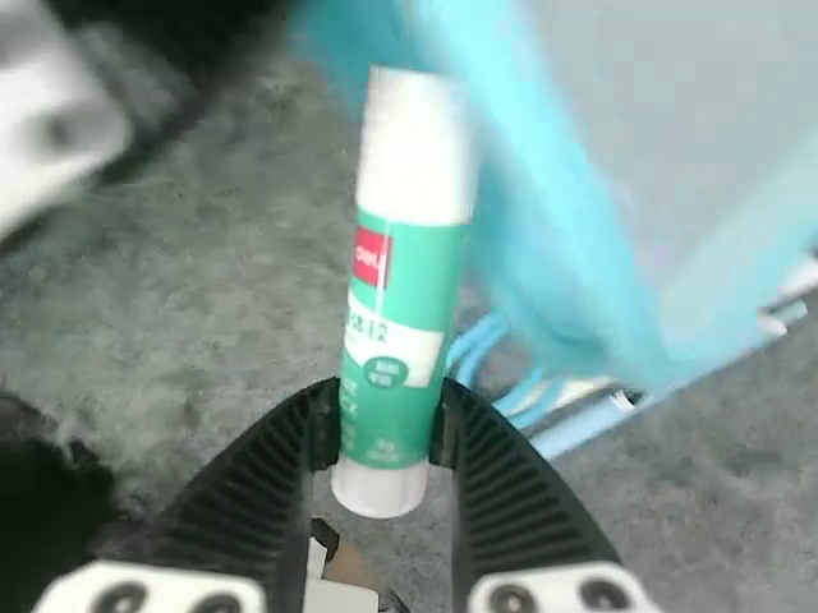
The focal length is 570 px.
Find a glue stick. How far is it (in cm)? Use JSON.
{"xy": [398, 345], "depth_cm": 11.5}
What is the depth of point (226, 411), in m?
0.234
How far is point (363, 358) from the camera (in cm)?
11.7
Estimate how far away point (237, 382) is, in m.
0.229
